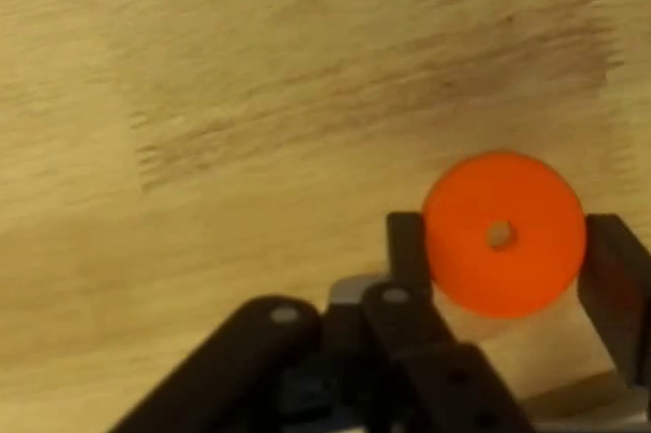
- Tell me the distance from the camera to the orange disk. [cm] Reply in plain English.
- Close to 15.6 centimeters.
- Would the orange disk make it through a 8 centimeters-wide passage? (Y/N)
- Y
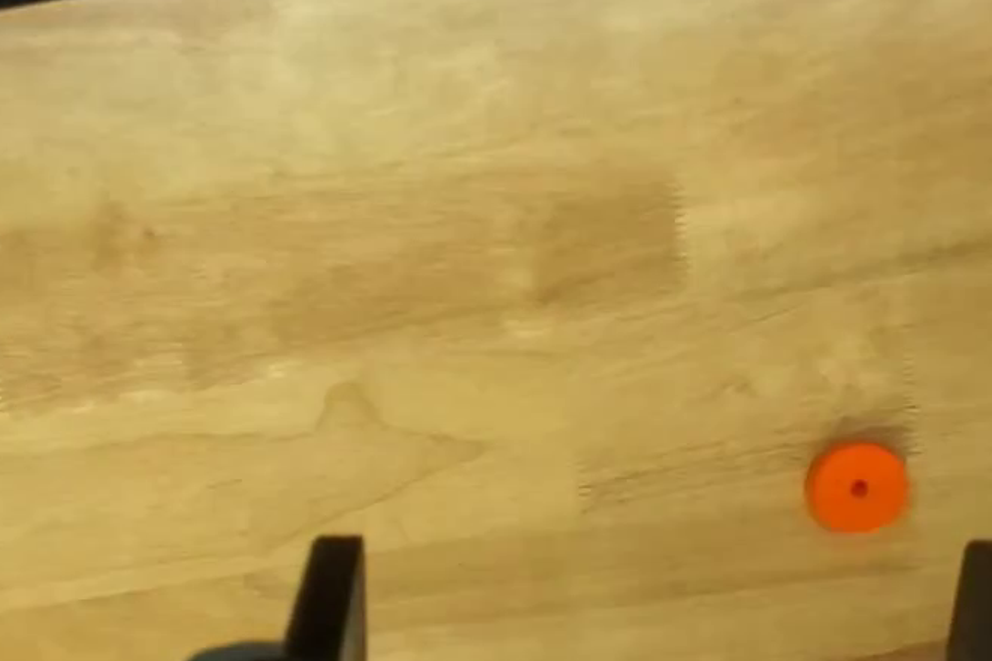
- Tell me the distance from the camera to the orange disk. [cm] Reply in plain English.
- Close to 43.4 centimeters.
